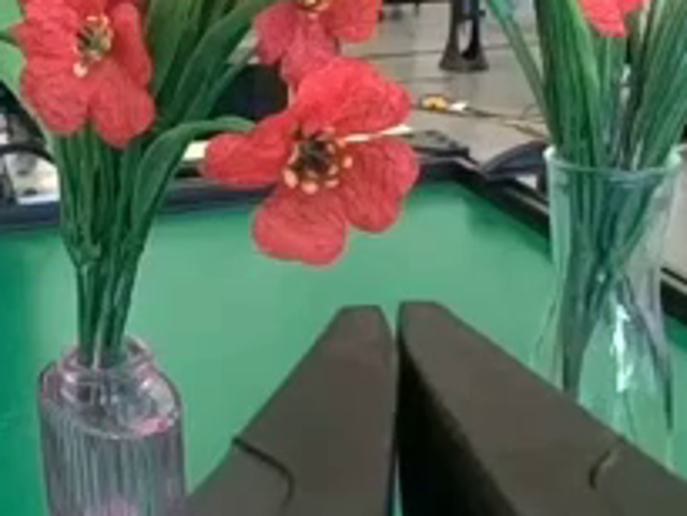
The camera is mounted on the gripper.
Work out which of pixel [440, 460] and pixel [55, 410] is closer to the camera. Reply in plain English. In this photo, of pixel [440, 460] and pixel [55, 410], the one closer to the camera is pixel [440, 460].
